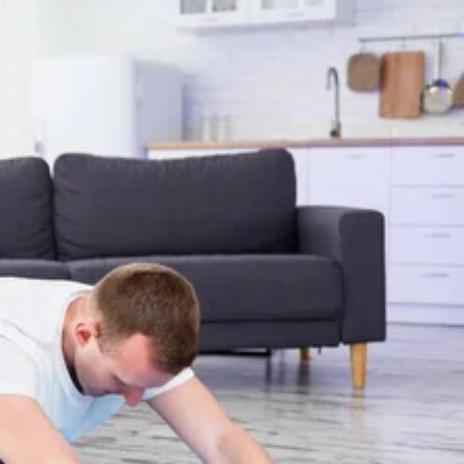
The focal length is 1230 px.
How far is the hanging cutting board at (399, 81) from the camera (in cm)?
612.9
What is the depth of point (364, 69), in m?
6.195
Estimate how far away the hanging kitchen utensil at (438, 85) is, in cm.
603.9
